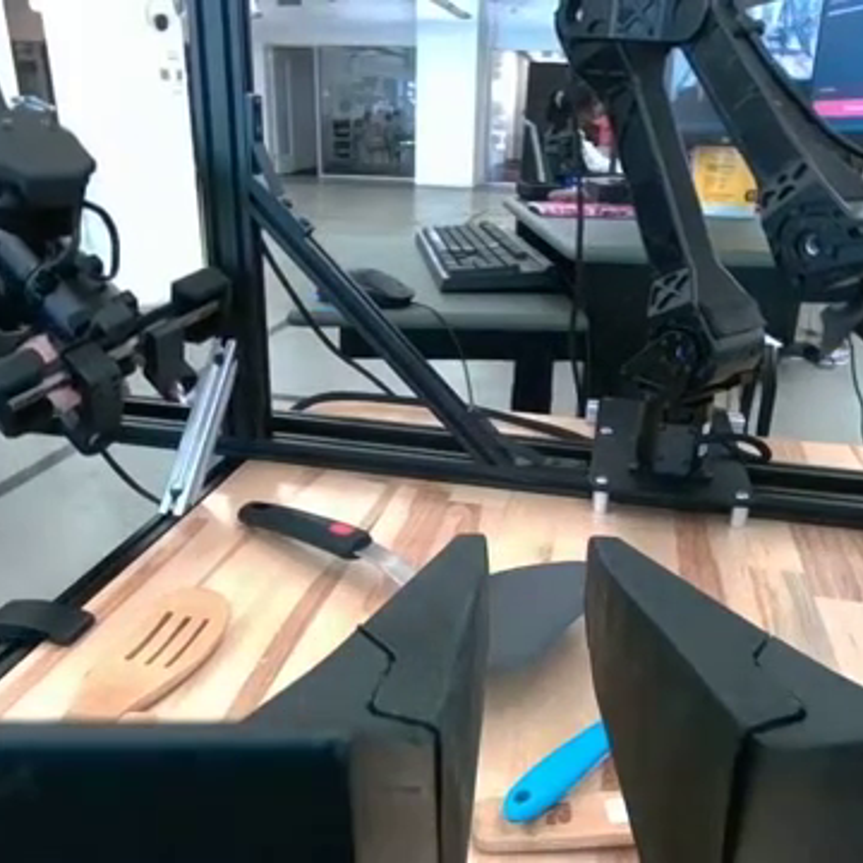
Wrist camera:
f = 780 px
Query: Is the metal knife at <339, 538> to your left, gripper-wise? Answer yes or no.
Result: yes
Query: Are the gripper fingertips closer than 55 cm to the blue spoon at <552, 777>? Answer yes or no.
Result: yes
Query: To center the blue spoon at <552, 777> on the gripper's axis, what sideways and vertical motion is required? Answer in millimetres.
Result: right: 27 and down: 205
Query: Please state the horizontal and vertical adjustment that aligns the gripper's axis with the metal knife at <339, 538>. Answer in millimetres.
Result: left: 95 and down: 193
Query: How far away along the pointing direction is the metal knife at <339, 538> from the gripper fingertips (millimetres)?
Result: 368
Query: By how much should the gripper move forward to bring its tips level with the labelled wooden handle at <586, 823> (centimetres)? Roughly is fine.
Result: 16
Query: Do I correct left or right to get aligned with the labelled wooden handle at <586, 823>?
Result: right
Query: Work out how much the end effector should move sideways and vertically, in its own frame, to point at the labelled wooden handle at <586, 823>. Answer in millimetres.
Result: right: 41 and down: 219
